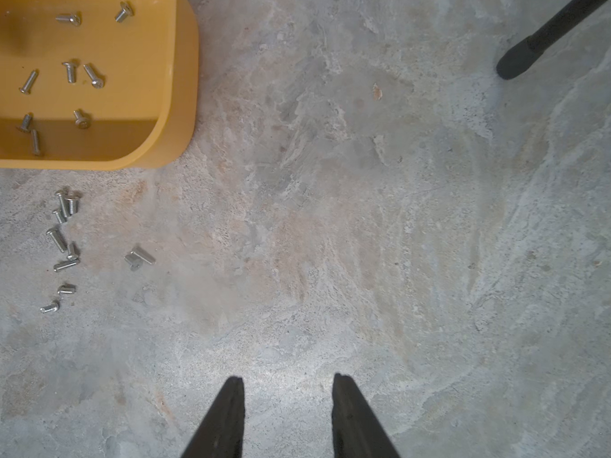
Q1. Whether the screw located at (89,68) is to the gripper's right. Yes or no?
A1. No.

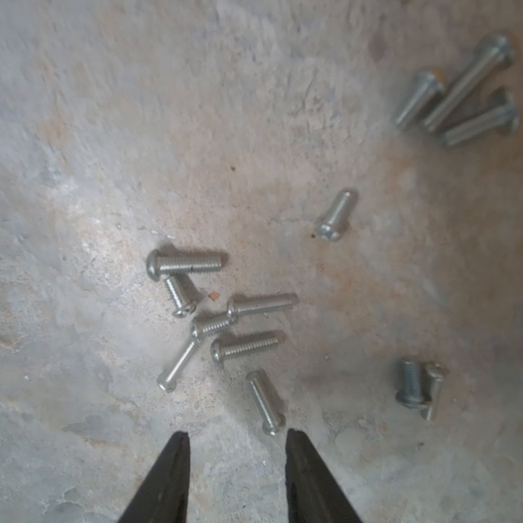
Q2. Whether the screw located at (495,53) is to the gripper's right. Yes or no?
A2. Yes.

